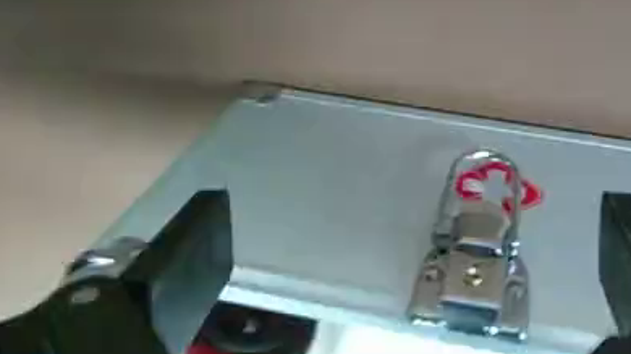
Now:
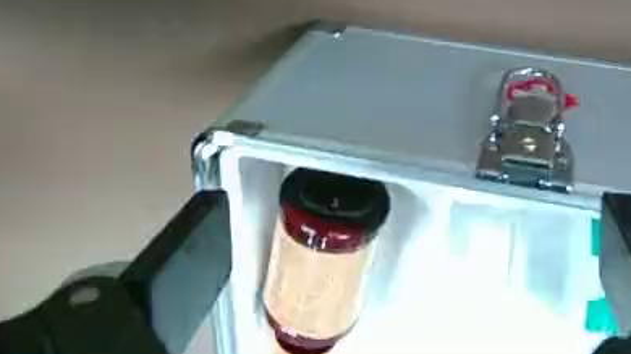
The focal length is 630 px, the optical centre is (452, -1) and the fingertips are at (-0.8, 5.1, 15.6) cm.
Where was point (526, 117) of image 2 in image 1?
[474, 232]
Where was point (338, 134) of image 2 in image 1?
[253, 255]
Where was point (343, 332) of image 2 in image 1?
out of view
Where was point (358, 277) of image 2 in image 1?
out of view
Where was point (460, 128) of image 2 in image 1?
[396, 236]
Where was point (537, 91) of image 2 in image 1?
[493, 183]
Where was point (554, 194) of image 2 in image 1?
[503, 344]
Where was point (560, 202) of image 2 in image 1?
out of view
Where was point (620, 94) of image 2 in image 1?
[590, 180]
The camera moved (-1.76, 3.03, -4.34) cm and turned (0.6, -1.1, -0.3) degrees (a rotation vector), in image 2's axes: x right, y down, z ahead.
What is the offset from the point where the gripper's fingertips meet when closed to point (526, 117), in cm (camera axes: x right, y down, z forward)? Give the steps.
In image 1: (474, 232)
Lens distortion: small
Corrected for the turn = (474, 232) rotated by (-0.6, 1.1, 0.3) degrees = (485, 240)
Disparity in y = 240 − 117 = 123 px
Pixels from centre = 240 − (-1) = 241 px
Depth = (focal length × move down − pixels from centre × move ahead) ÷ disparity = (630 × 3.03 − 241 × (-4.34)) ÷ 123 = (1908.9 − (-1045.94)) ÷ 123 = 2954.84 ÷ 123 = 24.0 cm
Right of the camera = (x − centre x) × depth ÷ focal length = (526 − 452) × 24.0 ÷ 630 = 2.8 cm
Down from the camera = (y − centre y) × depth ÷ focal length = (117 − (-1)) × 24.0 ÷ 630 = 4.5 cm
Offset = (right, down, depth) − fingertips = (2.8, 4.5, 24.0) − (-0.8, 5.1, 15.6) = (3.6, -0.6, 8.4) cm
Between the fingers? no
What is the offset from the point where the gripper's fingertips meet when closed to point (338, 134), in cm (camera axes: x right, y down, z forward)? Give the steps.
In image 1: (253, 255)
Lens distortion: small
Corrected for the turn = (253, 255) rotated by (-0.6, 1.1, 0.3) degrees = (264, 260)
Disparity in y = 260 − 134 = 126 px
Pixels from centre = 260 − (-1) = 261 px
Depth = (focal length × move down − pixels from centre × move ahead) ÷ disparity = (630 × 3.03 − 261 × (-4.34)) ÷ 126 = (1908.9 − (-1132.74)) ÷ 126 = 3041.64 ÷ 126 = 24.1 cm
Right of the camera = (x − centre x) × depth ÷ focal length = (338 − 452) × 24.1 ÷ 630 = -4.4 cm
Down from the camera = (y − centre y) × depth ÷ focal length = (134 − (-1)) × 24.1 ÷ 630 = 5.2 cm
Offset = (right, down, depth) − fingertips = (-4.4, 5.2, 24.1) − (-0.8, 5.1, 15.6) = (-3.6, 0.1, 8.5) cm
Between the fingers? no
